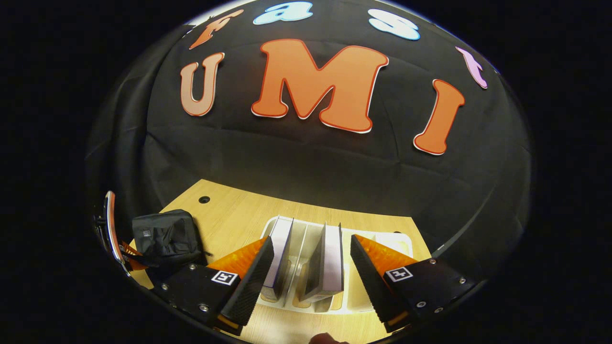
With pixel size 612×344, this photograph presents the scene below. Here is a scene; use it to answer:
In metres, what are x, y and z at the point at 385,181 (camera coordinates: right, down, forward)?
(0.270, 0.018, 0.485)

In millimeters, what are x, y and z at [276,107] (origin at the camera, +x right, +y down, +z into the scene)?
(-88, -220, 389)

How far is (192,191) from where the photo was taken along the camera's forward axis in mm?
595

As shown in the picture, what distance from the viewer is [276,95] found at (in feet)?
1.190

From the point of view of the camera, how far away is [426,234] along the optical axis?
625 millimetres

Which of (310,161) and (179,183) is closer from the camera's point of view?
(310,161)

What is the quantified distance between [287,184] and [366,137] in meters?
0.345

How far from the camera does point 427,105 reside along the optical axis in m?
0.284

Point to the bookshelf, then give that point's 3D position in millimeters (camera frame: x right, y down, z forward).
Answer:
(357, 288), at (126, 319, 273)

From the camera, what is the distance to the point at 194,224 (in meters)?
0.358

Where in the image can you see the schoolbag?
(165,236)

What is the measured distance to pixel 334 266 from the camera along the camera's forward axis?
168 mm

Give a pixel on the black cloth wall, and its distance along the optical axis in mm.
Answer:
(311, 167), 510 mm

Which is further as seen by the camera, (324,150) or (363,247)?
(324,150)

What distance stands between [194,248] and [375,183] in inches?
24.01

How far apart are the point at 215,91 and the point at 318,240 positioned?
0.600 m

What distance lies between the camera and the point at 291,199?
64.0 centimetres

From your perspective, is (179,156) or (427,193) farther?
(179,156)

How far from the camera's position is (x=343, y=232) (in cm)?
30.4

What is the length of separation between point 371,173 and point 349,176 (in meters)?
0.077
